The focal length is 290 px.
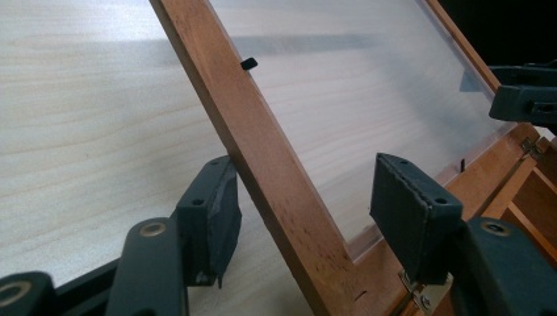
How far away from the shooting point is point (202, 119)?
0.163 m

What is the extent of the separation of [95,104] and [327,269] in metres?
0.133

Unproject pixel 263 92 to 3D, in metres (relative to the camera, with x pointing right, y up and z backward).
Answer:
(-0.010, 0.045, -0.195)

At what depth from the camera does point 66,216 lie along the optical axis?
0.110 m

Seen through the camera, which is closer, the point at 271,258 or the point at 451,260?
the point at 451,260

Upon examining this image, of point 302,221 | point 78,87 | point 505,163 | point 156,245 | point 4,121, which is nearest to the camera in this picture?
point 156,245

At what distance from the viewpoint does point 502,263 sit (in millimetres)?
55

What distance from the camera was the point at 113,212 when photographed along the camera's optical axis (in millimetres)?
118

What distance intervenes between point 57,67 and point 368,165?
189 mm

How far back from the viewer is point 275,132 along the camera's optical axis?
3.67 inches

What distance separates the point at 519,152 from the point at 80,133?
26.3 centimetres

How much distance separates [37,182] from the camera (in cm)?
11.2

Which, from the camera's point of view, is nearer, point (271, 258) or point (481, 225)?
point (481, 225)

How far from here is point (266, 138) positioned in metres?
0.091

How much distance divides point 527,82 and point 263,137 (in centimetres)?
27.5

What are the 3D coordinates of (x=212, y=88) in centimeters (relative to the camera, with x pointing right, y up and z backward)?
(-2.0, 2.1, -8.8)

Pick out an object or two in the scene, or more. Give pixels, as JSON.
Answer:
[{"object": "clear pane", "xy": [368, 86]}]

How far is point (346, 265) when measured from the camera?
3.30 inches
